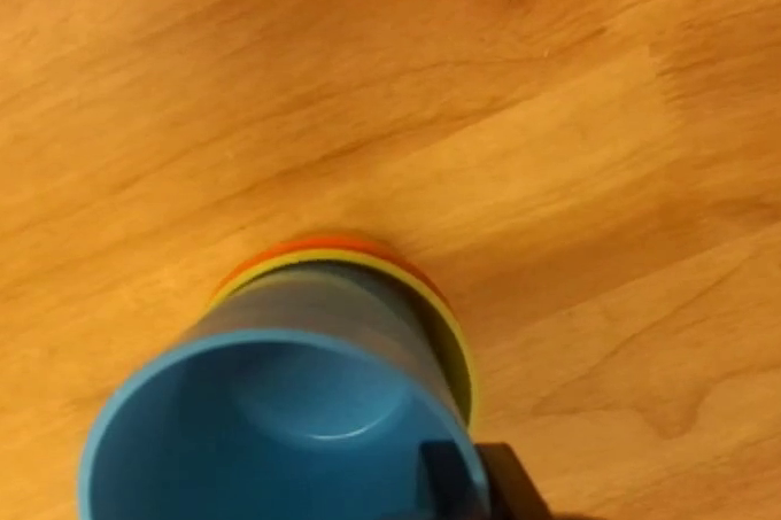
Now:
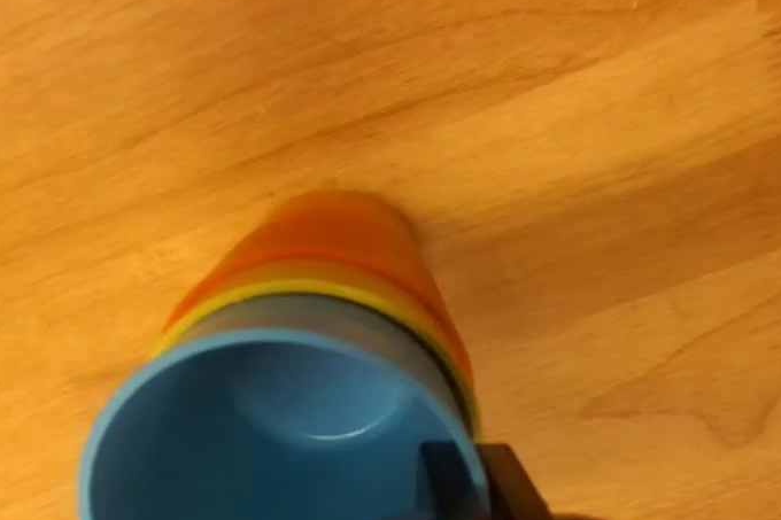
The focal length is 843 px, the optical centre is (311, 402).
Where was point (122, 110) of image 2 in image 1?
[109, 161]
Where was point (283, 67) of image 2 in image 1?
[247, 118]
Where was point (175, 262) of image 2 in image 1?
[161, 291]
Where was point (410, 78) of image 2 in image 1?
[358, 123]
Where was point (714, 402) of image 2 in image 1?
[649, 396]
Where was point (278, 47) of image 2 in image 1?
[243, 101]
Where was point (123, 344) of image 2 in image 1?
[117, 368]
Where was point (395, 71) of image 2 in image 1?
[345, 118]
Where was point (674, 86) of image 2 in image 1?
[586, 120]
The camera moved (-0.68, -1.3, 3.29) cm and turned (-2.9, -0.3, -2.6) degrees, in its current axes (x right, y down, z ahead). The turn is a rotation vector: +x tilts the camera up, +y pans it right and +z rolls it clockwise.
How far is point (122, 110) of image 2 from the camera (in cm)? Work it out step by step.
Match in image 1: (109, 161)
Lens distortion: small
With the camera's turn undone = (109, 161) rotated by (2.9, 0.3, 2.6) degrees = (123, 105)
Parallax in y = 105 - 110 = -5 px, too small to triangulate
Depth ~ 25.3 cm
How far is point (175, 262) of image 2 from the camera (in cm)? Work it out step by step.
Match in image 1: (161, 291)
Lens distortion: small
With the camera's turn undone = (161, 291) rotated by (2.9, 0.3, 2.6) degrees = (171, 241)
Parallax in y = 241 - 262 = -21 px
Pixels from centre = 241 - 402 = -161 px
Depth = (focal length * move down - pixels from centre * move ahead) / parallax = (843 * (-1.3) - (-161) * 3.29) / (-21) = (-1095.9 - (-529.69)) / (-21) = -566.21 / (-21) = 27.0 cm
